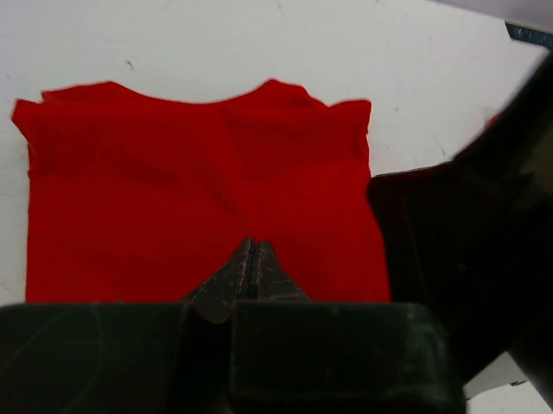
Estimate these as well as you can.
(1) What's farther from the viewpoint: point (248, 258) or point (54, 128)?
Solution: Point (54, 128).
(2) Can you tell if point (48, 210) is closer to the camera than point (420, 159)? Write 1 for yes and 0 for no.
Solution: 1
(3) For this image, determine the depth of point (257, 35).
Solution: 13.3 in.
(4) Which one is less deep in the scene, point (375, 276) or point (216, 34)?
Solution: Point (375, 276).
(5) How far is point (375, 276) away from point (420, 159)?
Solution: 5.6 in.
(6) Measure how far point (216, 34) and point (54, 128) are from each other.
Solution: 7.3 in.
